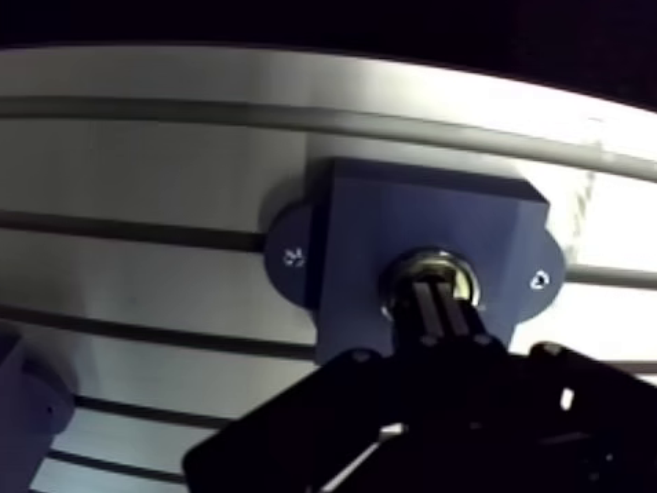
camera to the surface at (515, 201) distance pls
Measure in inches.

That's 6.7 in.

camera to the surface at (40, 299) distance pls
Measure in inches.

That's 8.6 in.

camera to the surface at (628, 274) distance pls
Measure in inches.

That's 8.4 in.

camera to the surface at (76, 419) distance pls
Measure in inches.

That's 9.9 in.

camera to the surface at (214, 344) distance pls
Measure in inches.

That's 9.0 in.

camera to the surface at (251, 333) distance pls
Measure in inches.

That's 8.8 in.

